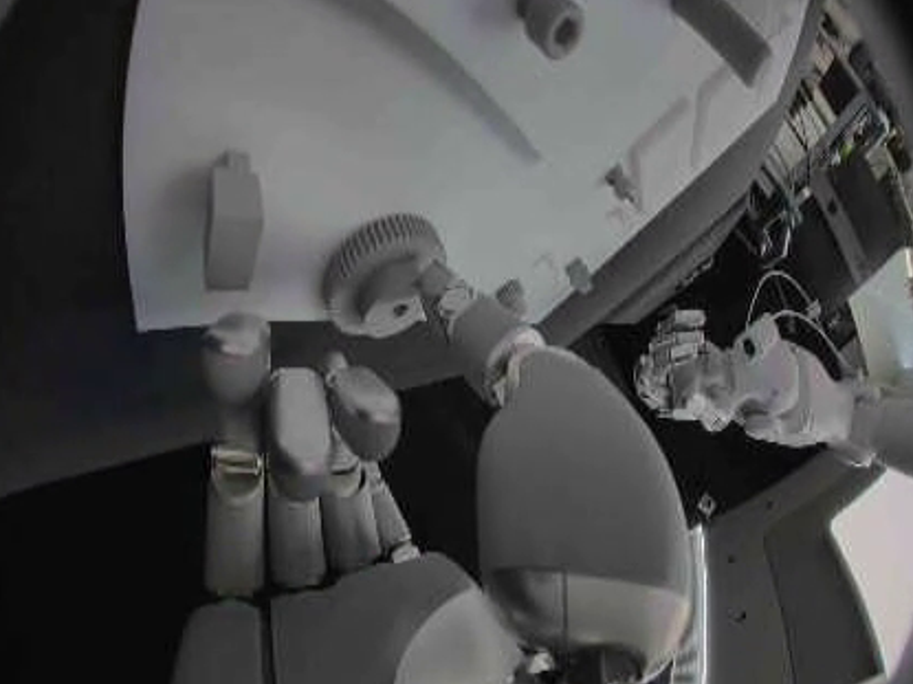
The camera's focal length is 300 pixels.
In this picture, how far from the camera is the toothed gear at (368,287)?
Approximately 4.6 in
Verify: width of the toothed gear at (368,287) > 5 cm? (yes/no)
No
